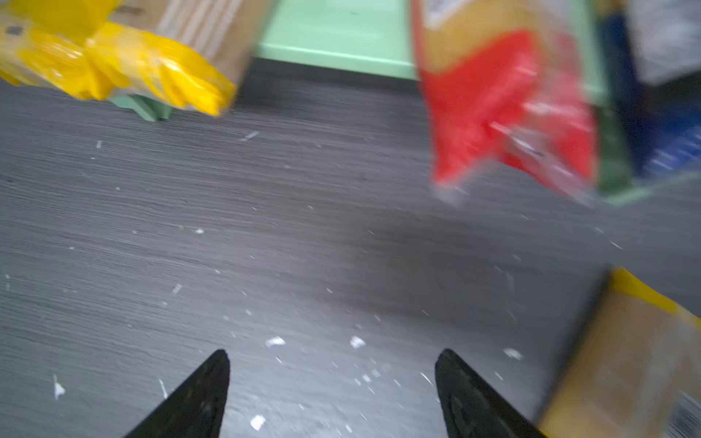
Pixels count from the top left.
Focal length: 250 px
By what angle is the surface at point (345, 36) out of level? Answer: 0°
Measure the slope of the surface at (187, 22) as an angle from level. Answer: 21°
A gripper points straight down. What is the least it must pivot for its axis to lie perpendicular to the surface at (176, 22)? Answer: 15°
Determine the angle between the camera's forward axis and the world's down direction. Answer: 17°
